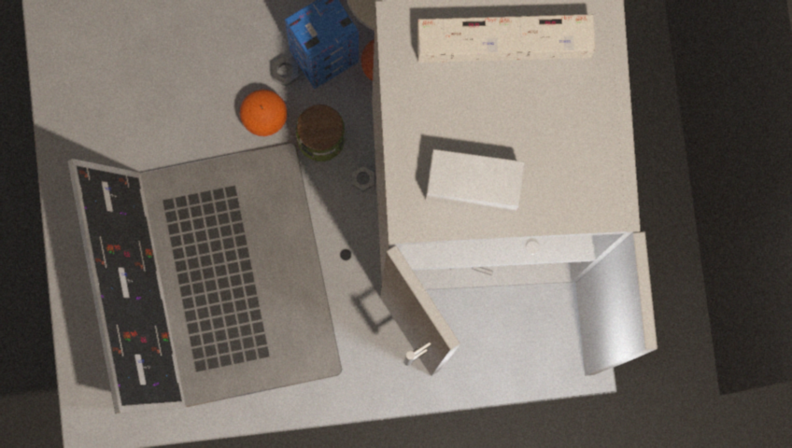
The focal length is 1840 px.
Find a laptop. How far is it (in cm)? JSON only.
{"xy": [205, 278], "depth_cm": 274.9}
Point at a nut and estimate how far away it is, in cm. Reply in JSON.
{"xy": [360, 172], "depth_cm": 277.1}
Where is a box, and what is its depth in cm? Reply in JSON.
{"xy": [322, 40], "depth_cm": 261.1}
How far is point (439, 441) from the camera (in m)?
3.368
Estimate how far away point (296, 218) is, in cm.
276.5
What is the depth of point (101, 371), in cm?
274.0
